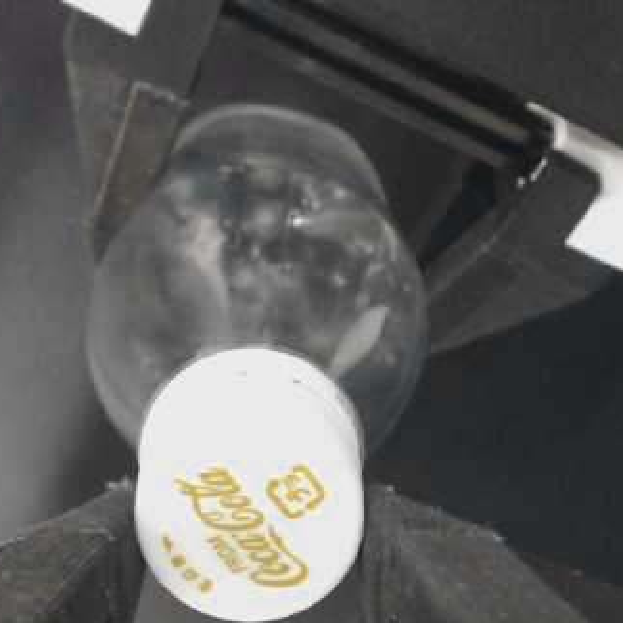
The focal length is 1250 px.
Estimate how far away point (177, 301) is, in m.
0.207
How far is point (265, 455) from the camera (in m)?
0.152
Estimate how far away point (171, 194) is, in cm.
21.8
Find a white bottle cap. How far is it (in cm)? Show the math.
Position in the image: (250, 449)
Endpoints: (250, 347), (250, 622)
Size in pixels = 622 - 347 = 275 px
Physical size ~ 3.6 cm
Distance = focal length * physical size / size in pixels = 1250 * 3.6 / 275 = 16.4 cm
